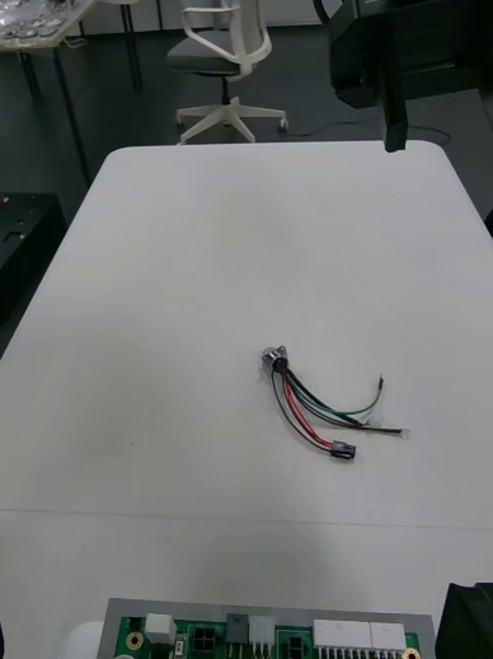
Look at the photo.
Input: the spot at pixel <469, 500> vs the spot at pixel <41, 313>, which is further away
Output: That's the spot at pixel <41, 313>.
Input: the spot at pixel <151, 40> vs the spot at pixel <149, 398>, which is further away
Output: That's the spot at pixel <151, 40>.
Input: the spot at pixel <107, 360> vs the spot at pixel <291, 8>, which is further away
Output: That's the spot at pixel <291, 8>.
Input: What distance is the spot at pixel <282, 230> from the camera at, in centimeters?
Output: 86.4 centimeters or so.
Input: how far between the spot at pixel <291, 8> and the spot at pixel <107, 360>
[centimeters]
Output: Somewhere around 434.1 centimeters.
